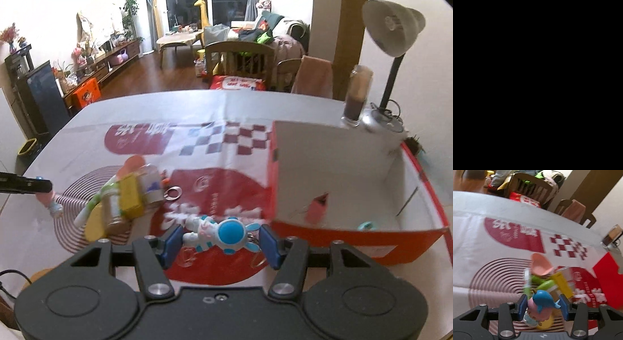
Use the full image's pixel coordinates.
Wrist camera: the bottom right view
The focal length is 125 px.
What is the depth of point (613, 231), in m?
0.669
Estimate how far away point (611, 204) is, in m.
1.024
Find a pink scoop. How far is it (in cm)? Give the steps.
Location: (540, 264)
Opposite edges: (531, 264), (552, 265)
Apparent size = √((552 - 531)² + (265 - 264)²) = 21 px
Actual size ≈ 6.0 cm
Depth = focal length × actual size / apparent size = 125 × 6.0 / 21 = 35.7 cm
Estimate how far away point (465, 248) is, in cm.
27.3
